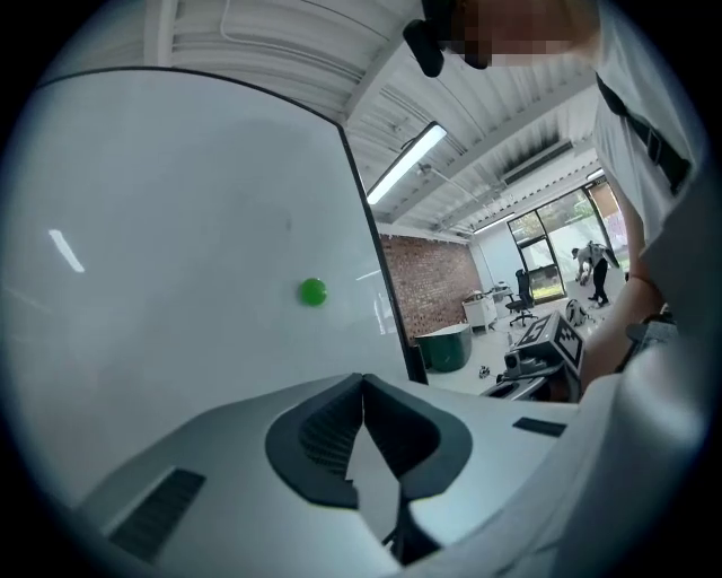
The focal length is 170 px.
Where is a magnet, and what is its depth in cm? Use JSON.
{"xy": [313, 292], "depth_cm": 20.7}
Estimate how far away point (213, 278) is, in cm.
13.6
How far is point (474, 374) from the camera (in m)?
2.070
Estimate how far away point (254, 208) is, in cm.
18.2
